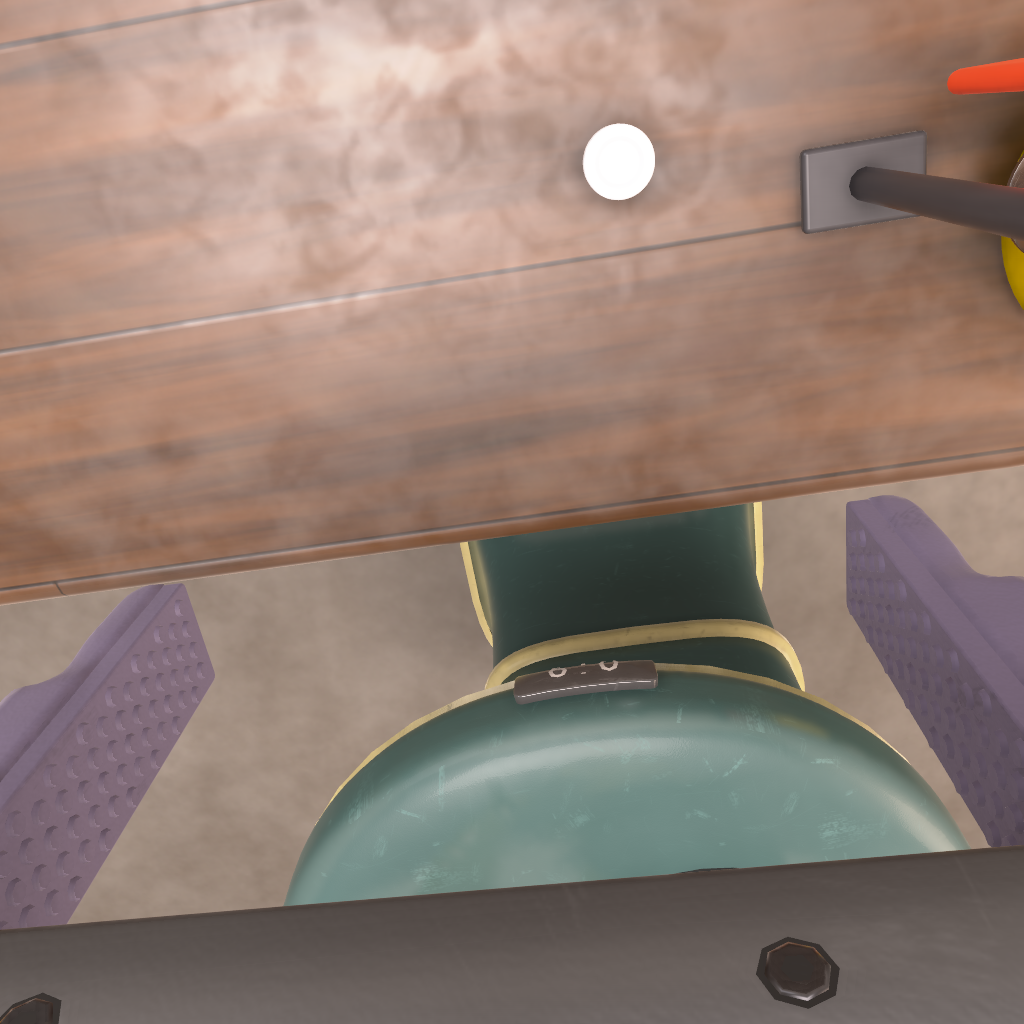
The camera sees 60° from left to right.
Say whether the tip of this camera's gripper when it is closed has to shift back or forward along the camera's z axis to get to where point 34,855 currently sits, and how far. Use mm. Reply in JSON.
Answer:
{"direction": "back", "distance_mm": 46}

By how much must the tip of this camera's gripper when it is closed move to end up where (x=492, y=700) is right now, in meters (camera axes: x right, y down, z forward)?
(-0.008, 0.067, 0.231)

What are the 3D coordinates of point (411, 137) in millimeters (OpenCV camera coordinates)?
(-49, -184, 437)

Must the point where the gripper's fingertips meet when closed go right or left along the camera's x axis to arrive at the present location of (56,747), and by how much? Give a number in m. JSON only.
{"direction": "left", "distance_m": 0.058}

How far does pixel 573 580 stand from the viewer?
85.8 centimetres

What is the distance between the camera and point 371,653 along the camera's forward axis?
143.1 centimetres

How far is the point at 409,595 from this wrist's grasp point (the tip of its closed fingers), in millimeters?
1250

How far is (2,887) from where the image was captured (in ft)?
0.332

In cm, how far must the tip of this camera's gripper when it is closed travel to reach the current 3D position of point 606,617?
66.0

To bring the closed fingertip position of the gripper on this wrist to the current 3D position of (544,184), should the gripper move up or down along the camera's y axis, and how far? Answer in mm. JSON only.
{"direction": "up", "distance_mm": 177}

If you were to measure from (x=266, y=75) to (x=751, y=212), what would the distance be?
0.808 ft

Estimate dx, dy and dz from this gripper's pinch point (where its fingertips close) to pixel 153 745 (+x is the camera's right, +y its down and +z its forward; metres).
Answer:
(-0.055, 0.022, -0.015)

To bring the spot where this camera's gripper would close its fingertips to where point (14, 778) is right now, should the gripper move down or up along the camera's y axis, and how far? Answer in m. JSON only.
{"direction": "down", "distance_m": 0.018}

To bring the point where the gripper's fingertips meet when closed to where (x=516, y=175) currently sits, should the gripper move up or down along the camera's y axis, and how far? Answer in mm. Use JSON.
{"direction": "up", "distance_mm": 181}

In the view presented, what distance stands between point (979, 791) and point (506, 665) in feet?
2.236

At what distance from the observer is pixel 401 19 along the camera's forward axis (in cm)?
41.6

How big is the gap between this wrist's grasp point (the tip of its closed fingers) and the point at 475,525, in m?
0.370

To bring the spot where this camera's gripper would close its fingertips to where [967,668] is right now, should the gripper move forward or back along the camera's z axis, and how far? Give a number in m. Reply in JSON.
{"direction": "back", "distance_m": 0.051}

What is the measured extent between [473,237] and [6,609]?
1267mm

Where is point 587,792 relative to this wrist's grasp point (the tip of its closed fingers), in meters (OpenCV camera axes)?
(0.031, 0.099, 0.207)
